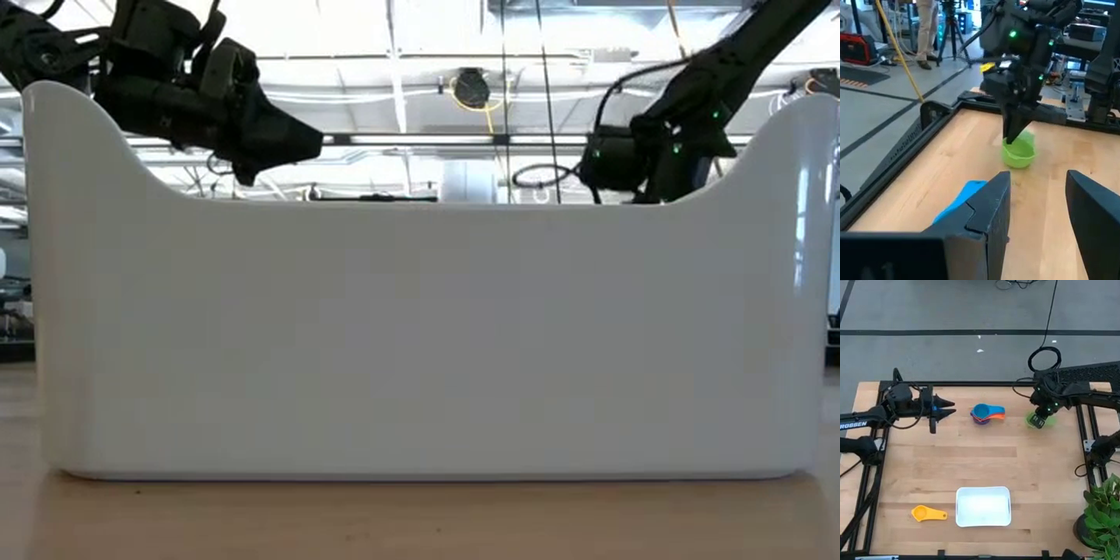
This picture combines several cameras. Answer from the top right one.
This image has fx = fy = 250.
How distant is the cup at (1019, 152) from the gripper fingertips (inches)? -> Estimated at 15 in.
